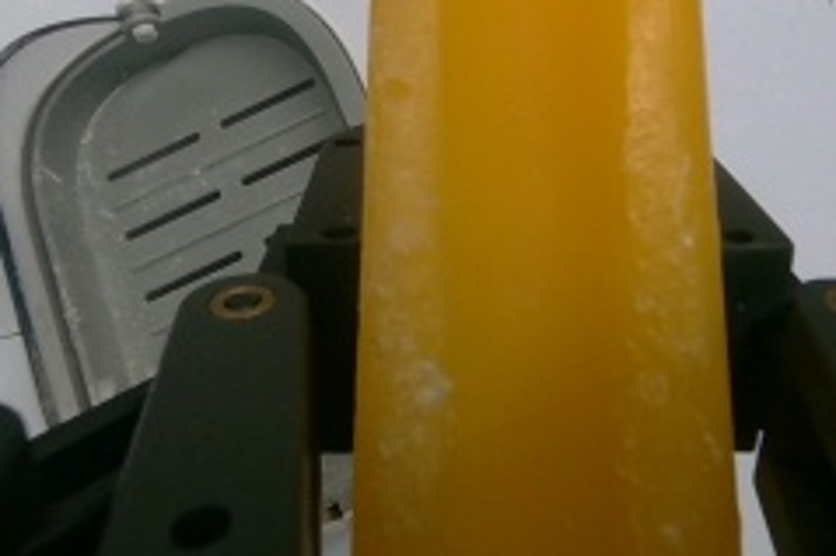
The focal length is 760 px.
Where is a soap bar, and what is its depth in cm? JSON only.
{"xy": [547, 484], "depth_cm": 6.8}
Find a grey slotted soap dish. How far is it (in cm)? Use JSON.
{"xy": [152, 138], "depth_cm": 18.5}
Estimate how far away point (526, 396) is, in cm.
6.9
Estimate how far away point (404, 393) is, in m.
0.070
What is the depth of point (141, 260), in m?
0.178
